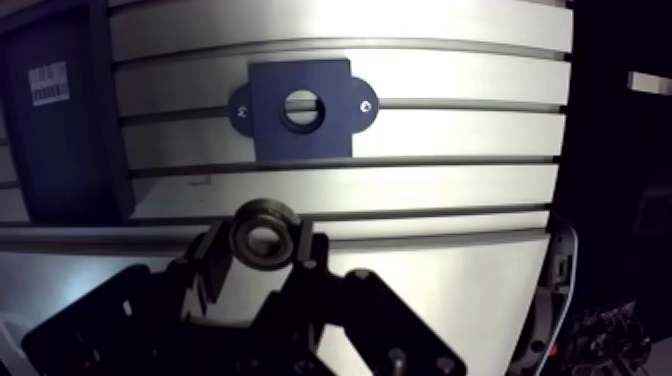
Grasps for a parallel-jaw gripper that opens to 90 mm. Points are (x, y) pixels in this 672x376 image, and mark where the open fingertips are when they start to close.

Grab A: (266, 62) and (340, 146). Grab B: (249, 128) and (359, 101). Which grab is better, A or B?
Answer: B

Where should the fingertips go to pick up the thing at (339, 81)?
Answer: [[247, 108], [361, 106]]

